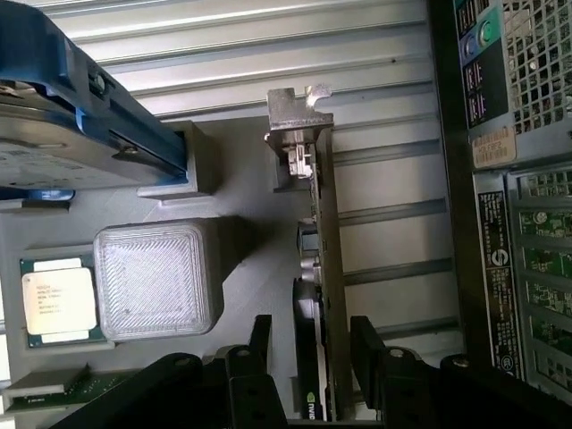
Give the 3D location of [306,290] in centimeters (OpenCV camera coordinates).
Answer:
(0.9, 3.1, 15.3)

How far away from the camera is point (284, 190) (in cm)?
21.9

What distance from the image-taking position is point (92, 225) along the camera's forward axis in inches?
8.82

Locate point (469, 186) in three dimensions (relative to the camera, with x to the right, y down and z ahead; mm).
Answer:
(112, -20, 213)

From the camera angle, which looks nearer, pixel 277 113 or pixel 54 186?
pixel 277 113

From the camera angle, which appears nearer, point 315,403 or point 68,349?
point 315,403

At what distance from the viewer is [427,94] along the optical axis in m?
0.231

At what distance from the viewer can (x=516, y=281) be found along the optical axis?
21.3 centimetres

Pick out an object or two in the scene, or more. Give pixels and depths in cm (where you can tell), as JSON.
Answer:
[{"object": "gpu", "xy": [326, 223]}, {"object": "grey holder", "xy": [243, 268], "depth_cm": 22.6}]

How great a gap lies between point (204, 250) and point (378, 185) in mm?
170

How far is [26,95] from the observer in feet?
0.260

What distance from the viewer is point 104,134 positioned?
0.104m

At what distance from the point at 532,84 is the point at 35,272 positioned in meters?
0.284

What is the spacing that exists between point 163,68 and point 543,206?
24.2cm

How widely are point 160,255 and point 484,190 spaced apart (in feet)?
0.657

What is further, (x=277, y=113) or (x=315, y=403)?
(x=315, y=403)

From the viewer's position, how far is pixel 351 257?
0.232m

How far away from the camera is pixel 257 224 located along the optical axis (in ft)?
0.742
